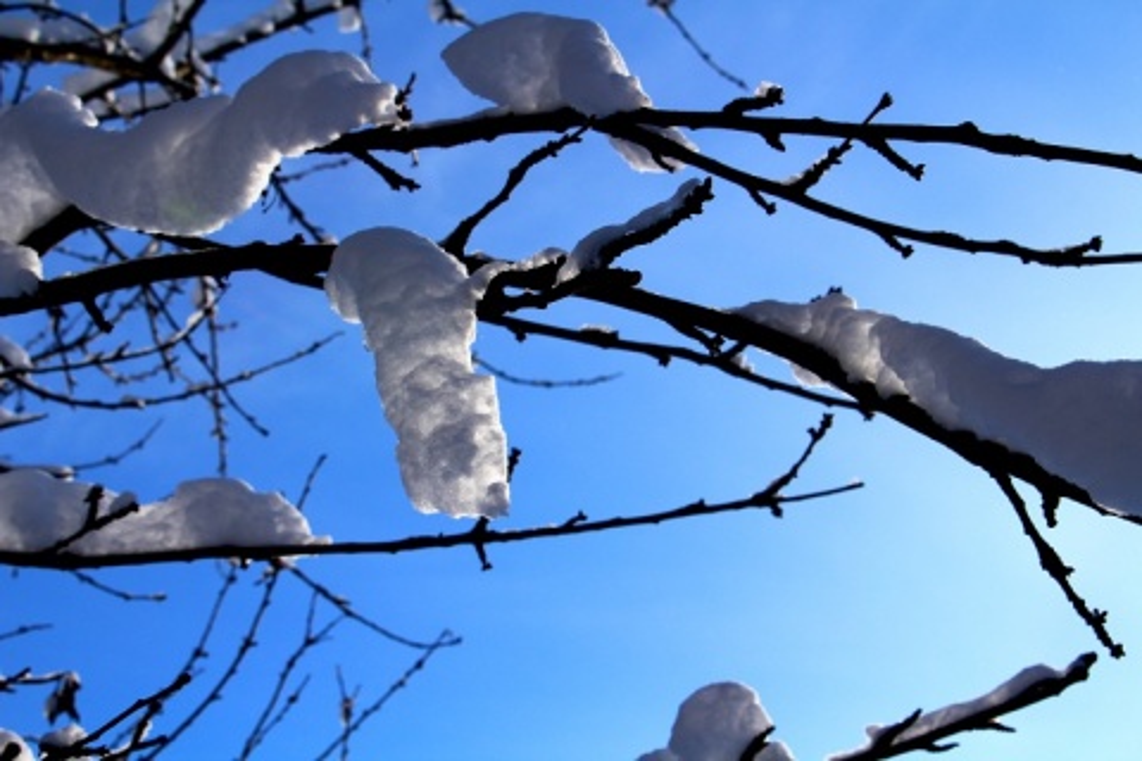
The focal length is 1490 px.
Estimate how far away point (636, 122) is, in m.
1.120
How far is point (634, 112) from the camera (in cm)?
110.7
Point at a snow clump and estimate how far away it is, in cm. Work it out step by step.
Pixel: (427, 367)
Edges: (377, 229), (477, 514)
Size in pixels = √((477 - 377)² + (514 - 229)²) = 302 px
Real size ≈ 19.0 cm
Depth = focal length · real size / size in pixels = 1490 · 19.0 / 302 = 93.7 cm
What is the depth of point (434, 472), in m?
0.910
